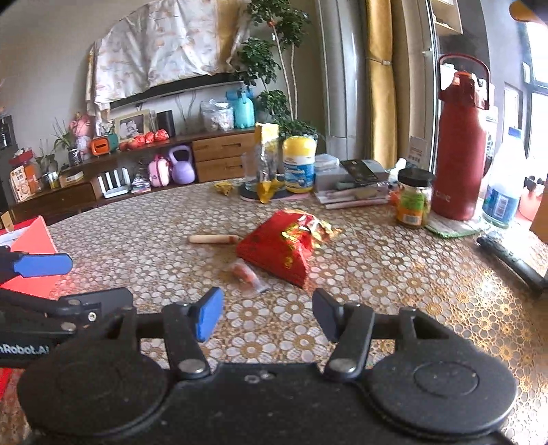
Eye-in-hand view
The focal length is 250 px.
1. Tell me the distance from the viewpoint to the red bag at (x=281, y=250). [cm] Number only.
29.0
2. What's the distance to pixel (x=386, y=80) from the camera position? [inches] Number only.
47.6
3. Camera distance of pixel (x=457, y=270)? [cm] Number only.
26.8
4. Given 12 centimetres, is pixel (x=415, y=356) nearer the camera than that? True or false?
true
